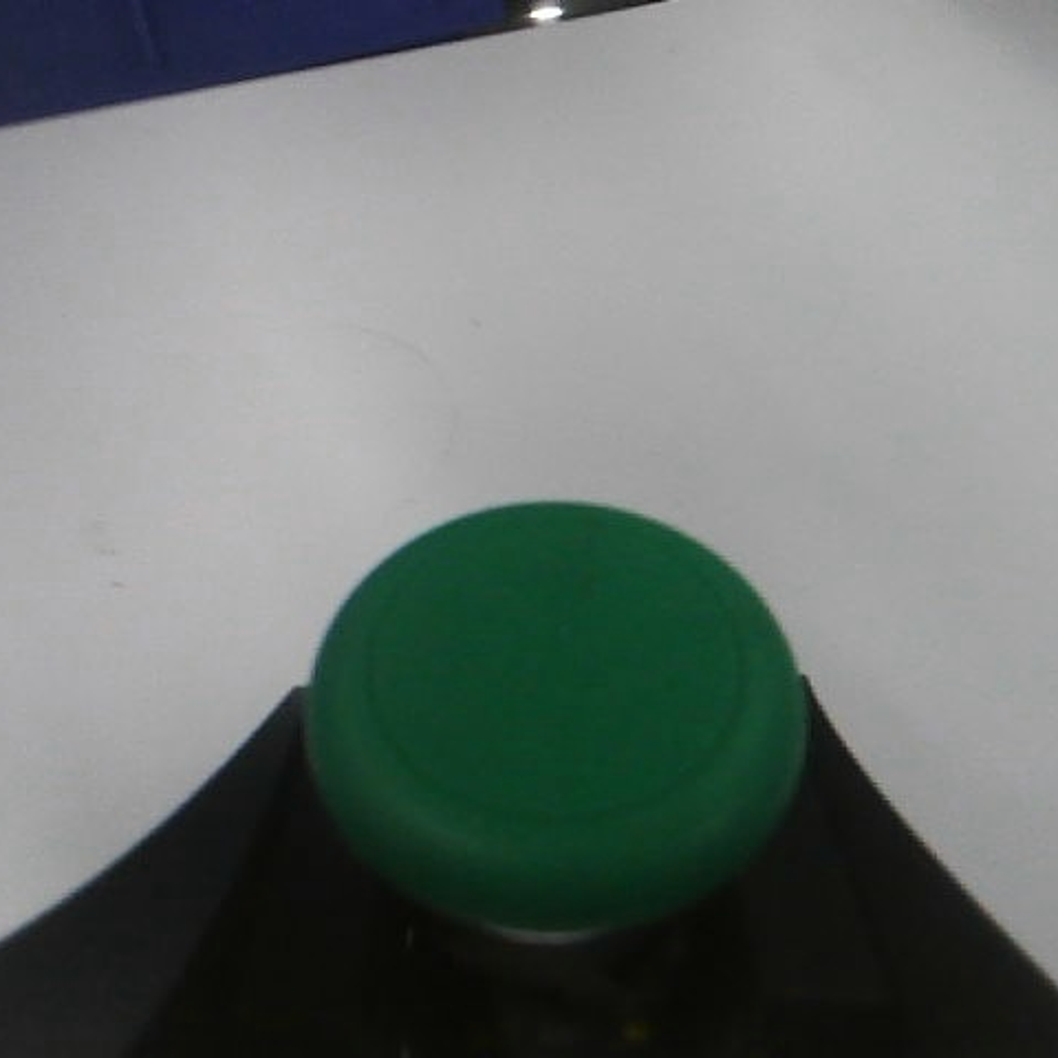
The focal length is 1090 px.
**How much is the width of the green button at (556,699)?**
3.6 cm

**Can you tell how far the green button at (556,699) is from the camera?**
7.8 cm

